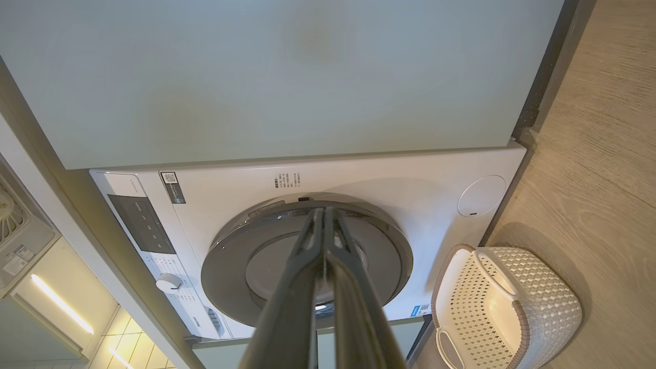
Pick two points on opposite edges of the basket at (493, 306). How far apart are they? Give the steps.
True size ≈ 31.3 cm
Edges: (432, 306), (580, 306)
Size in the image = 580 - 432 = 148 px
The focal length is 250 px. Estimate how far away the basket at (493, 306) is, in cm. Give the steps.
Distance from the camera = focal length · true size / size in the image = 250 · 31.3 / 148 = 52.9 cm
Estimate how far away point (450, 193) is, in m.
0.520
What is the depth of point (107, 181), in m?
0.394
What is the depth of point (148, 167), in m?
0.393
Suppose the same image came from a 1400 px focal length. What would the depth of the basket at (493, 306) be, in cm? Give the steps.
Distance from the camera = focal length · true size / size in the image = 1400 · 31.3 / 148 = 296.1 cm
